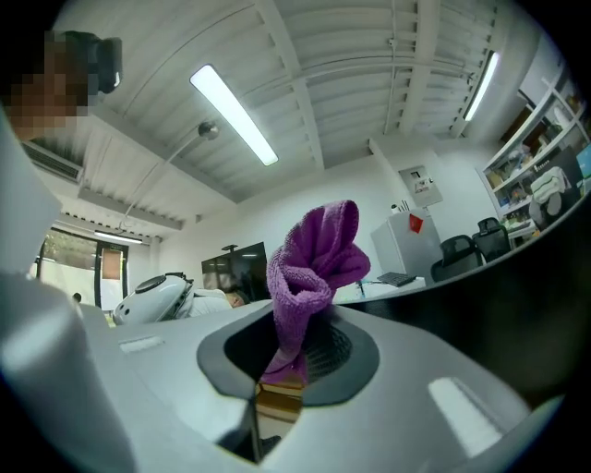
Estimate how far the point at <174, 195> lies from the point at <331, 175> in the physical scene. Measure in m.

2.64

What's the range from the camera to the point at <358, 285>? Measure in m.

1.43

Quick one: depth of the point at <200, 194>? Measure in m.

2.15

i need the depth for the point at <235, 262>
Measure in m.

1.75

